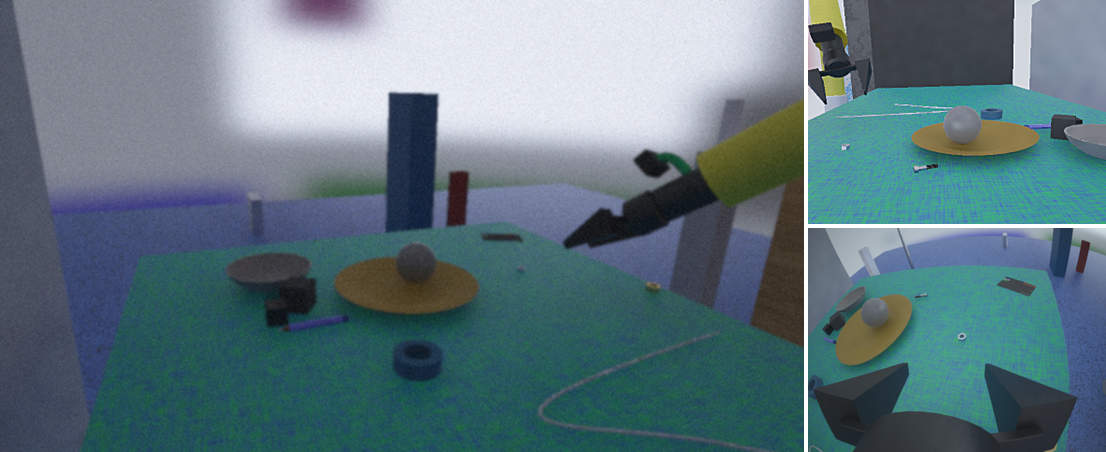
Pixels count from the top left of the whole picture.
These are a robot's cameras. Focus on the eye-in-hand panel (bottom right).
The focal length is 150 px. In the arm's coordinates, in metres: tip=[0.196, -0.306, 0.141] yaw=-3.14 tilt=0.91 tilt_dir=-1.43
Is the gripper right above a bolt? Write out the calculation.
Bolt: pixel (922, 296)
Spot straight below the gripper: (959, 395)
Offset right in the picture ≈ -0.089 m
Offset up in the picture ≈ 0.243 m
Picture right, in the arm's axes = (cos(yaw), sin(yaw)) = (cos(-3.14), sin(-3.14)) = (-1.000, -0.002)
Picture up, in the arm's axes = (-sin(yaw), cos(yaw)) = (0.002, -1.000)
Move = offset right × picture right + offset up × picture up = -0.089 × (-1.000, -0.002) + 0.243 × (0.002, -1.000) = (0.089, -0.243) m
New position = tip + move = (0.196, -0.306) + (0.089, -0.243) = (0.285, -0.549) m
Length of the move = √(0.089² + (-0.243)²) = 0.259 m
Lined up (within 0.02 m)? 0.259 ≥ 0.02, so no
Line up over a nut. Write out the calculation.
Nut: pixel (961, 336)
Spot straight below the gripper: (959, 395)
Offset right in the picture ≈ 0.005 m
Offset up in the picture ≈ 0.102 m
Picture right, in the arm's axes = (cos(yaw), sin(yaw)) = (cos(-3.14), sin(-3.14)) = (-1.000, -0.002)
Picture up, in the arm's axes = (-sin(yaw), cos(yaw)) = (0.002, -1.000)
Move = offset right × picture right + offset up × picture up = 0.005 × (-1.000, -0.002) + 0.102 × (0.002, -1.000) = (-0.005, -0.102) m
New position = tip + move = (0.196, -0.306) + (-0.005, -0.102) = (0.191, -0.408) m
Length of the move = √((-0.005)² + (-0.102)²) = 0.102 m
Already lined up (within 0.02 m)? 0.102 ≥ 0.02, so no
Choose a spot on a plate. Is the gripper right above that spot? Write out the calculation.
Plate: pixel (872, 340)
Spot straight below the gripper: (959, 395)
Offset right in the picture ≈ -0.187 m
Offset up in the picture ≈ 0.117 m
Picture right, in the arm's axes = (cos(yaw), sin(yaw)) = (cos(-3.14), sin(-3.14)) = (-1.000, -0.002)
Picture up, in the arm's axes = (-sin(yaw), cos(yaw)) = (0.002, -1.000)
Move = offset right × picture right + offset up × picture up = -0.187 × (-1.000, -0.002) + 0.117 × (0.002, -1.000) = (0.187, -0.117) m
New position = tip + move = (0.196, -0.306) + (0.187, -0.117) = (0.383, -0.423) m
Length of the move = √(0.187² + (-0.117)²) = 0.221 m
Lined up (within 0.02 m)? 0.221 ≥ 0.02, so no
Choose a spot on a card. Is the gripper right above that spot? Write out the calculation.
Card: pixel (1017, 286)
Spot straight below the gripper: (959, 395)
Offset right in the picture ≈ 0.143 m
Offset up in the picture ≈ 0.242 m
Picture right, in the arm's axes = (cos(yaw), sin(yaw)) = (cos(-3.14), sin(-3.14)) = (-1.000, -0.002)
Picture up, in the arm's axes = (-sin(yaw), cos(yaw)) = (0.002, -1.000)
Move = offset right × picture right + offset up × picture up = 0.143 × (-1.000, -0.002) + 0.242 × (0.002, -1.000) = (-0.143, -0.242) m
New position = tip + move = (0.196, -0.306) + (-0.143, -0.242) = (0.053, -0.548) m
Length of the move = √((-0.143)² + (-0.242)²) = 0.281 m
Lined up (within 0.02 m)? 0.281 ≥ 0.02, so no
